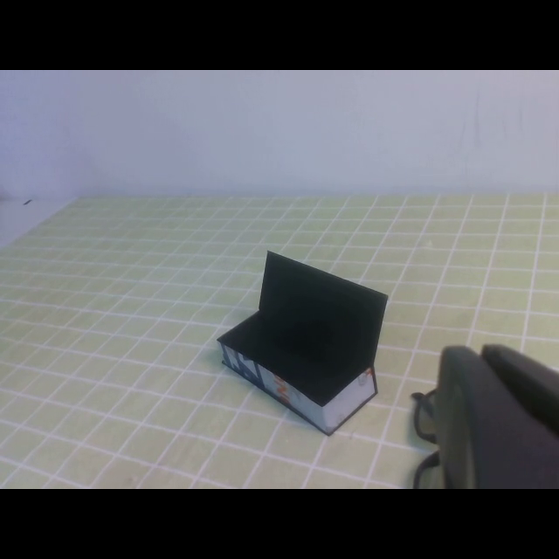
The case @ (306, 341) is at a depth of 21.0 in.
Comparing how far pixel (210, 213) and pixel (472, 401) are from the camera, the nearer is pixel (472, 401).
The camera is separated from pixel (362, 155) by 33.8 in.
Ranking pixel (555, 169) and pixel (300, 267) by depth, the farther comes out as pixel (555, 169).
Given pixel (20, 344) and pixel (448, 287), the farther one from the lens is pixel (20, 344).
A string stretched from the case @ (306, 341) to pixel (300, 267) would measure 2.9 in.
